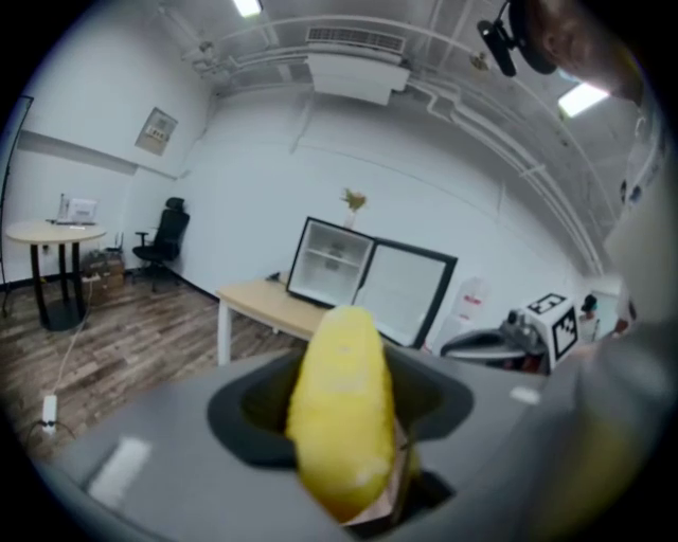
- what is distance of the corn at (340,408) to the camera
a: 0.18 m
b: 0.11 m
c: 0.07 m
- c
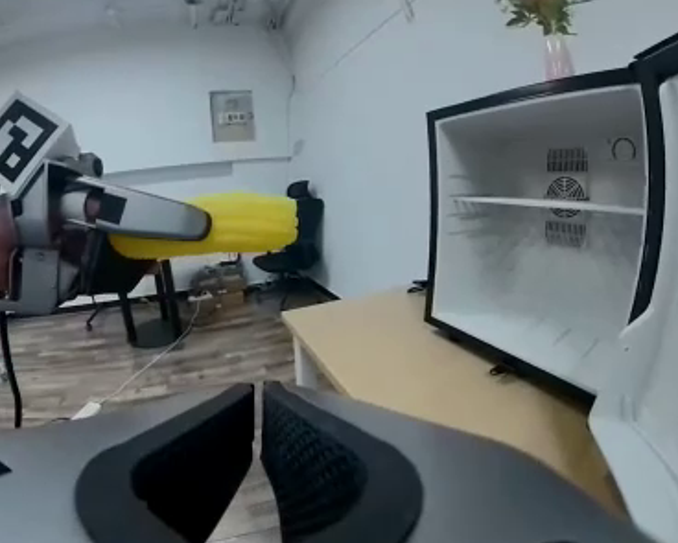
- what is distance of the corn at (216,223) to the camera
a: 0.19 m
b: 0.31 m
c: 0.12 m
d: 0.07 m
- a
